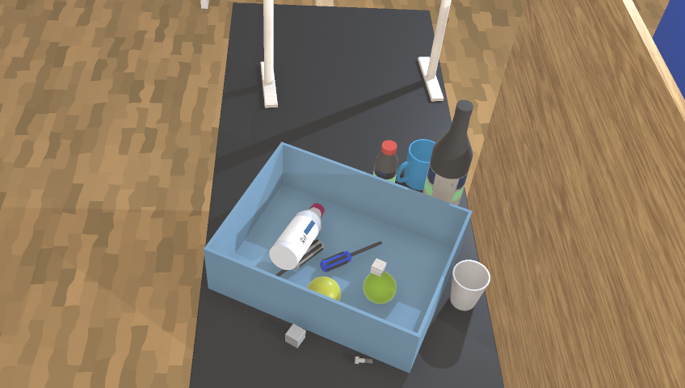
Say the depth of the block at <295, 335>.
I'd say 4.1 ft.
distance camera the screwdriver at <342, 258>
Close to 4.5 ft.
hey which is further back, the spot at <72, 299> or the bottle at <451, 158>
Probably the spot at <72, 299>.
Which is more close to camera, the spot at <477, 283> or the spot at <165, 340>?
the spot at <477, 283>
